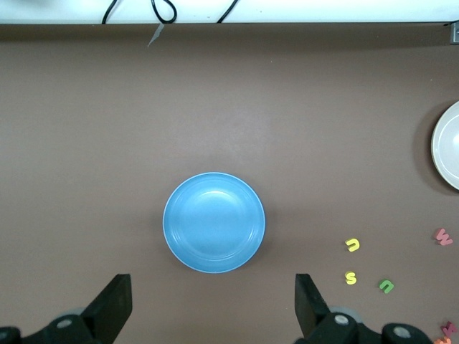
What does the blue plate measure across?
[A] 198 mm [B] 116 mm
[A] 198 mm
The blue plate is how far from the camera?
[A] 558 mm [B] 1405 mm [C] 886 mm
[A] 558 mm
